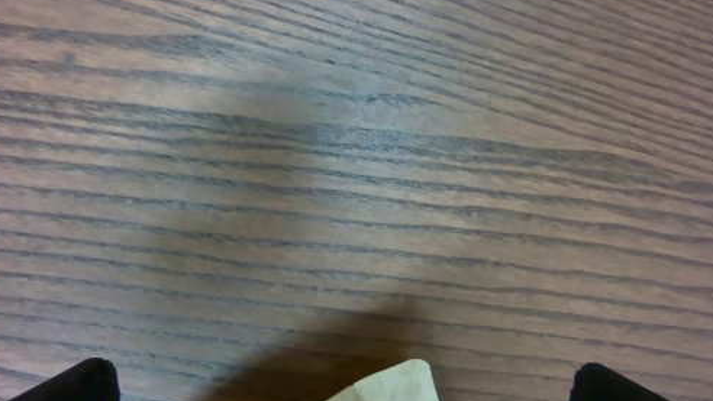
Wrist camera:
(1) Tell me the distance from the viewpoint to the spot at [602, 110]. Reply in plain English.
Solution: About 182 millimetres.
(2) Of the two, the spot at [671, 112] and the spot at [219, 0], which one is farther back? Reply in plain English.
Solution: The spot at [671, 112] is deeper.
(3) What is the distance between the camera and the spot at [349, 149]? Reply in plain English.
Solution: Close to 168 millimetres.
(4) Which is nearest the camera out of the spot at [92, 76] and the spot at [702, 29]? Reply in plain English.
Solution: The nearer one is the spot at [92, 76].
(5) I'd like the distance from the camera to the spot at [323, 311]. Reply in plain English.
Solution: About 171 millimetres from the camera.
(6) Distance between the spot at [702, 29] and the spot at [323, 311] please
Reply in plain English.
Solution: It comes to 182 millimetres.
